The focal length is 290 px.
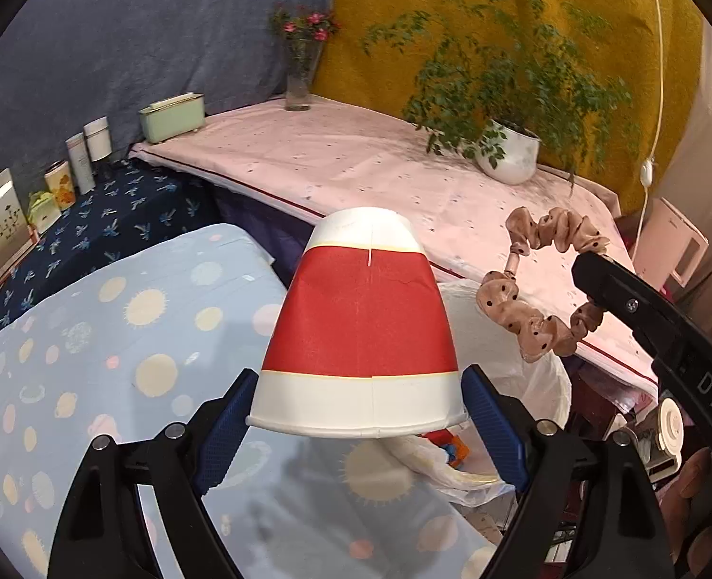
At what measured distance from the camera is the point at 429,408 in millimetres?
91

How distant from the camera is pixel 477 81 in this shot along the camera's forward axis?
1.677ft

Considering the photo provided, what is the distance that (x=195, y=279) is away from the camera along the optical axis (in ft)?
1.146

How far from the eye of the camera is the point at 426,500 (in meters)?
0.199

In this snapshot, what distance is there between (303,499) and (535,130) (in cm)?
84.3

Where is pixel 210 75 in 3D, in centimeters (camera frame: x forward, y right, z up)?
(72.2, -51.0, 74.5)

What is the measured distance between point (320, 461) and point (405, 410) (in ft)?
0.576

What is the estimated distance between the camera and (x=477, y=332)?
39.0 centimetres

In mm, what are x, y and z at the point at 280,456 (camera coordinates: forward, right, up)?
(218, -66, -144)

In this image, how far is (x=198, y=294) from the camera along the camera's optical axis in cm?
33.2

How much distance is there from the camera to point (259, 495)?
19.0 cm

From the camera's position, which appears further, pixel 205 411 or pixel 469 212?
pixel 469 212

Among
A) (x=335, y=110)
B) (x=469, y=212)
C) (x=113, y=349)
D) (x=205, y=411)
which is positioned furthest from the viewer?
(x=335, y=110)

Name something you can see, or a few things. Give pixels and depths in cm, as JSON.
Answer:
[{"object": "bin", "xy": [501, 351], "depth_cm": 37.5}, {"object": "scrunchie", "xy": [539, 284], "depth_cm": 36.0}]

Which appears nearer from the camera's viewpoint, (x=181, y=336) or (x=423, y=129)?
(x=181, y=336)

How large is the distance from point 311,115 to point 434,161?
50.2cm

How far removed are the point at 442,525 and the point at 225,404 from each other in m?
0.224

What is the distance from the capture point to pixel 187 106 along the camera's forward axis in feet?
2.017
